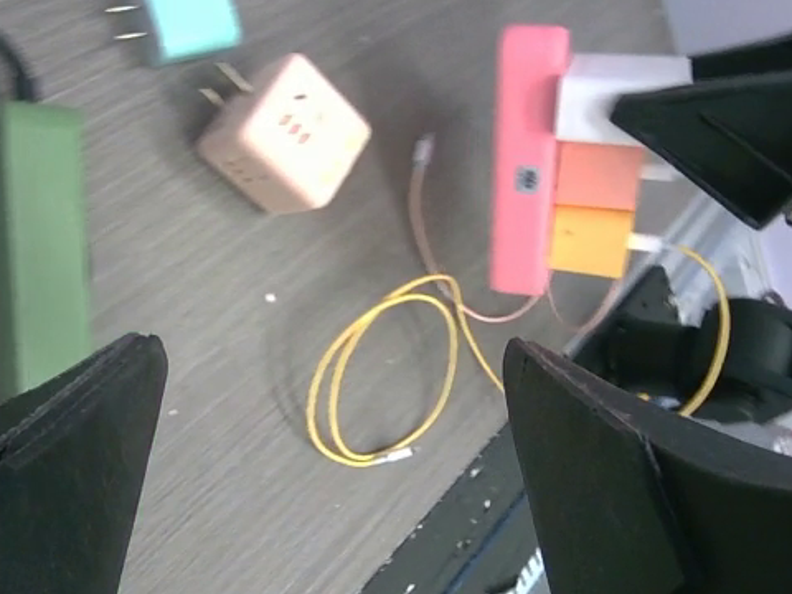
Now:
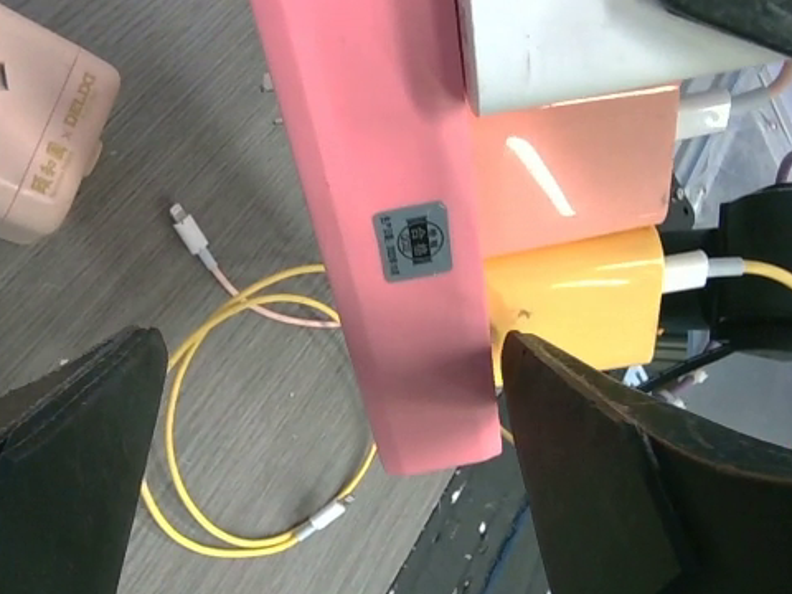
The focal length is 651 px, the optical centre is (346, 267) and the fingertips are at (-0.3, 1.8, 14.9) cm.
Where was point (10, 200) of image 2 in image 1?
[307, 185]
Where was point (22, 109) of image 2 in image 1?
[325, 138]
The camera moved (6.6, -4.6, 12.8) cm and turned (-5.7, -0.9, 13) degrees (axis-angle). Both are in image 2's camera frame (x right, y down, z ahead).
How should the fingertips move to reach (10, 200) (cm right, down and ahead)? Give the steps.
In image 1: (307, 185)
Lens distortion: small
Without the rotation = (307, 185) rotated by (5.7, 0.9, -13) degrees = (291, 129)
Parallax in x = 291 - 10 = 281 px
Pixels from centre = 291 - 346 = -55 px
Depth = (focal length · move right - pixels from centre · move ahead) / parallax = (651 · 6.6 - (-55) · 12.8) / 281 = (4296.6 - (-704)) / 281 = 5000.6 / 281 = 17.8 cm
Right of the camera = (x - centre x) · depth / focal length = (10 - 346) · 17.8 / 651 = -9.2 cm
Down from the camera = (y - centre y) · depth / focal length = (200 - 267) · 17.8 / 651 = -1.8 cm
From the fingertips = (right, down, depth) - fingertips = (-9.2, -1.8, 17.8) - (-0.3, 1.8, 14.9) = (-8.9, -3.6, 2.9) cm
Between the fingers? no
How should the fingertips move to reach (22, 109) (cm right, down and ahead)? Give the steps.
In image 1: (325, 138)
Lens distortion: small
Without the rotation = (325, 138) rotated by (5.7, 0.9, -13) degrees = (298, 77)
Parallax in x = 298 - 22 = 276 px
Pixels from centre = 298 - 346 = -48 px
Depth = (focal length · move right - pixels from centre · move ahead) / parallax = (651 · 6.6 - (-48) · 12.8) / 276 = (4296.6 - (-614.4)) / 276 = 4911 / 276 = 17.8 cm
Right of the camera ≈ -9.0 cm
Down from the camera ≈ -4.4 cm
From the fingertips = (right, down, depth) - fingertips = (-9.0, -4.4, 17.8) - (-0.3, 1.8, 14.9) = (-8.7, -6.2, 2.9) cm
Between the fingers? no
